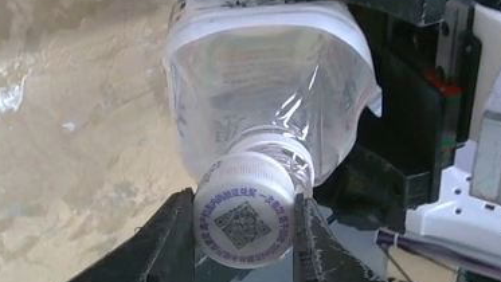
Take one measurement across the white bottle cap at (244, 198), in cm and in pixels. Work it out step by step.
Real size ≈ 3.1 cm
Opposite edges: (244, 152), (244, 267)
Apparent size = 267 − 152 = 115 px
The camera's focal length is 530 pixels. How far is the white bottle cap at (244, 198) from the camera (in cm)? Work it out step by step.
Distance from the camera = focal length × real size ÷ apparent size = 530 × 3.1 ÷ 115 = 14.3 cm
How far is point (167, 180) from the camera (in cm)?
43.2
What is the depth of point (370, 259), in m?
0.868
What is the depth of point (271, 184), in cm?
13.4
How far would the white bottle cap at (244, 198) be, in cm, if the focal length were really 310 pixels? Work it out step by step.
Distance from the camera = focal length × real size ÷ apparent size = 310 × 3.1 ÷ 115 = 8.4 cm
